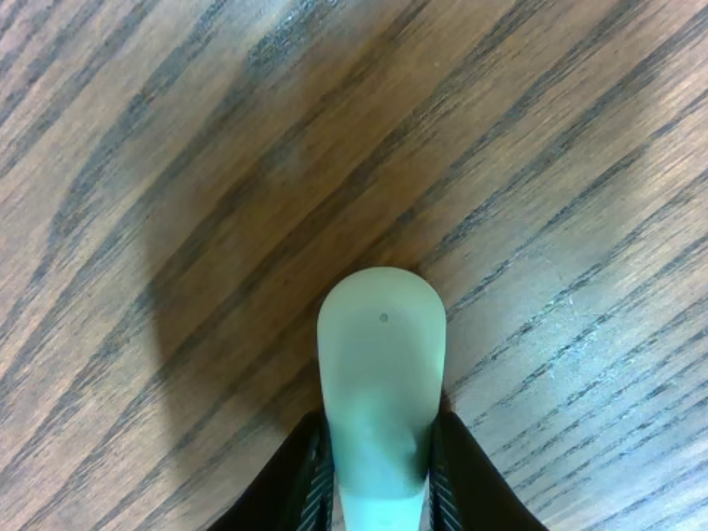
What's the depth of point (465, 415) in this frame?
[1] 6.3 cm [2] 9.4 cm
[2]
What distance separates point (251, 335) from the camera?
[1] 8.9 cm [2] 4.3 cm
[1]
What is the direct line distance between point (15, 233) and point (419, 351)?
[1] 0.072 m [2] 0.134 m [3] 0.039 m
[1]
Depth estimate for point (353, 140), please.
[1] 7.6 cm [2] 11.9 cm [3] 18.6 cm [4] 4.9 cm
[1]
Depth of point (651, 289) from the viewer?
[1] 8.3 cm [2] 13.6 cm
[1]
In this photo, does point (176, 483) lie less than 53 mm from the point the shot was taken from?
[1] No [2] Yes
[1]
